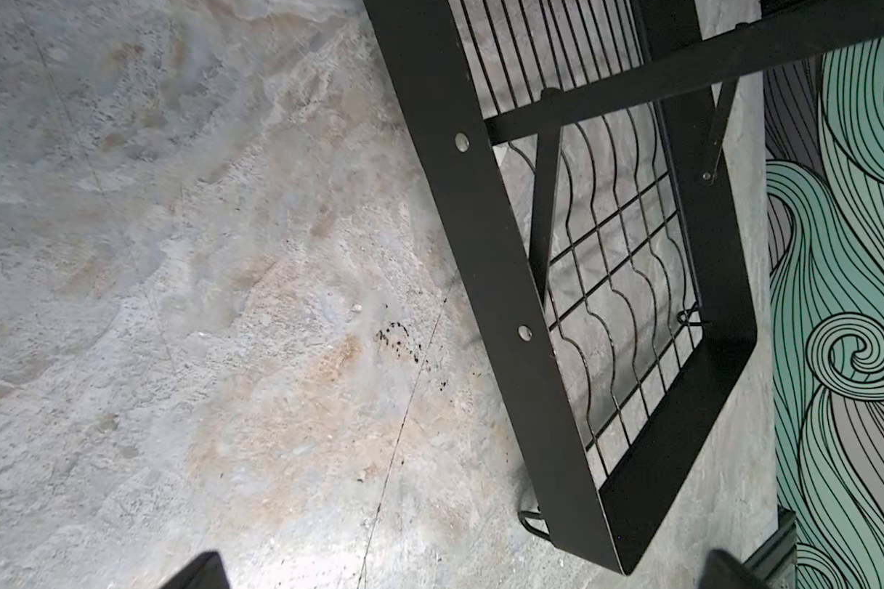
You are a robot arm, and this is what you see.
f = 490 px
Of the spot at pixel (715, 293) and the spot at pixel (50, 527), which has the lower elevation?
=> spot at pixel (50, 527)
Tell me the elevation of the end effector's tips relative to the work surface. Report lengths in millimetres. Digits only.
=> 153
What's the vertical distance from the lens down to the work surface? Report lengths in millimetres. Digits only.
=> 226
